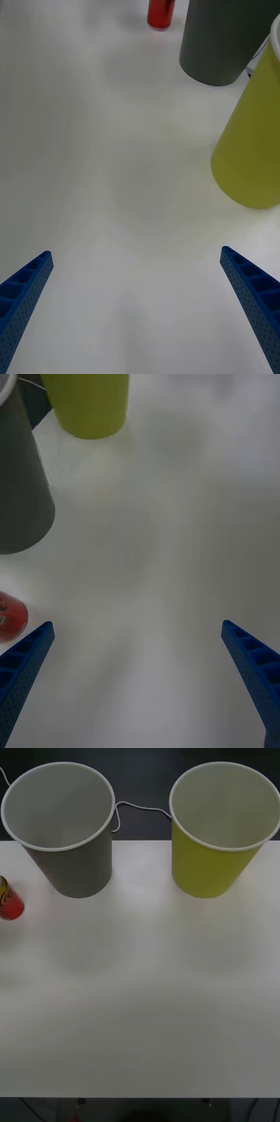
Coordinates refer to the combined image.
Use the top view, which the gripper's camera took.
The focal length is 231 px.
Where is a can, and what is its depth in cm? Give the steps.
Location: (159, 14)
Endpoints: (147, 12), (172, 16)
Span in pixels = √((172 - 147)² + (16 - 12)²) = 25 px
True span ≈ 6.7 cm
Depth = focal length · true span / span in pixels = 231 · 6.7 / 25 = 61.9 cm
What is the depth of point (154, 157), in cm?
42.8
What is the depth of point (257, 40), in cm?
44.6
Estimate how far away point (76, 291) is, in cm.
30.3
